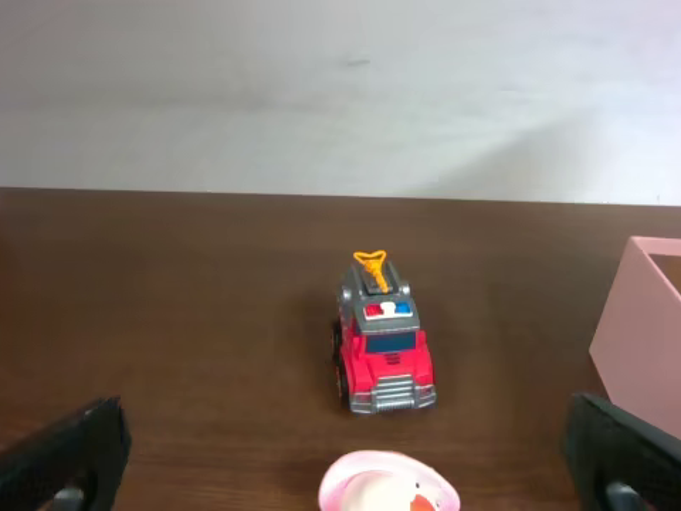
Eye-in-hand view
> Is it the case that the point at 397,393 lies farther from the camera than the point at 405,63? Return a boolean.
false
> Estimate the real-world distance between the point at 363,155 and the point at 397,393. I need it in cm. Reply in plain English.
Just about 38.0 cm.
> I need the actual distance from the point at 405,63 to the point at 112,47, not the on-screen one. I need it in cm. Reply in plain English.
35.7 cm or so.
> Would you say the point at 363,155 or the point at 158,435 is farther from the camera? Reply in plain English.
The point at 363,155.
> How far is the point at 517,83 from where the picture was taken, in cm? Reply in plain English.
The point at 517,83 sits about 53.8 cm away.
